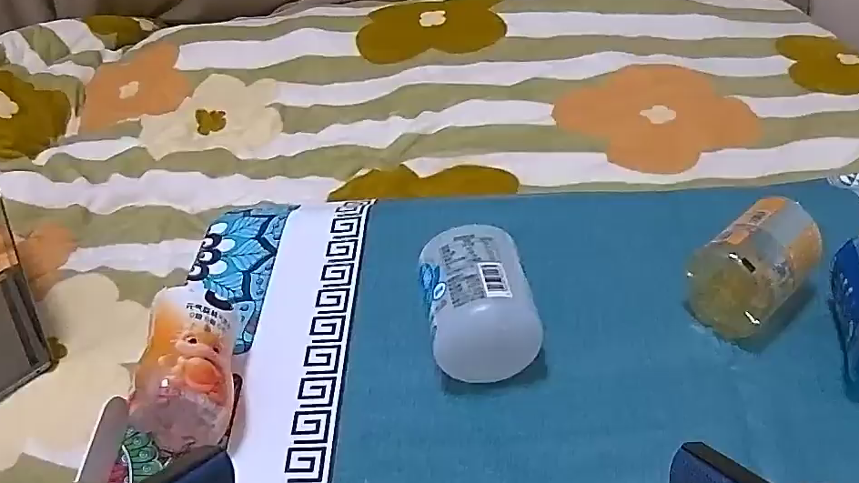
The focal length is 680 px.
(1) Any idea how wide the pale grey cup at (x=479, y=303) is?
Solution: 5.6 cm
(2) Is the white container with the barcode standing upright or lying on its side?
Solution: Lying on its side
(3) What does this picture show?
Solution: Several plastic bottles or containers lie on a teal cloth with a patterned white border, in front of a striped, flowered bedspread, with dark gripper tips at the bottom edge.
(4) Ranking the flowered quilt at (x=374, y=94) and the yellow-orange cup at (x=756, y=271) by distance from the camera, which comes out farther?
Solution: The flowered quilt
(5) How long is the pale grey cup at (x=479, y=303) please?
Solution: 9.0 cm
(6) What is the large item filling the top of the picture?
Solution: A striped, flowered bedspread
